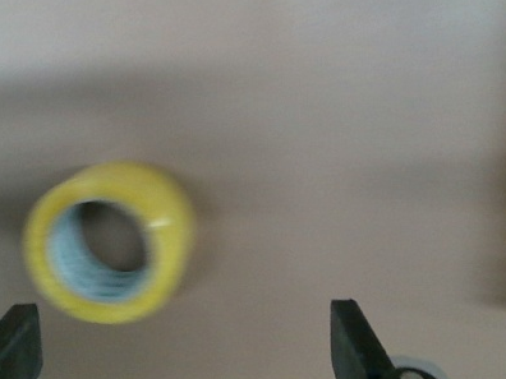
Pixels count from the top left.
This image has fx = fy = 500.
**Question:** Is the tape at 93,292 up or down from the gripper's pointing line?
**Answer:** down

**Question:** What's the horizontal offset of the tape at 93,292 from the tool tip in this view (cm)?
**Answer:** left: 7.6 cm

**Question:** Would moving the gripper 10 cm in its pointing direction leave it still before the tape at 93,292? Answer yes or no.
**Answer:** yes

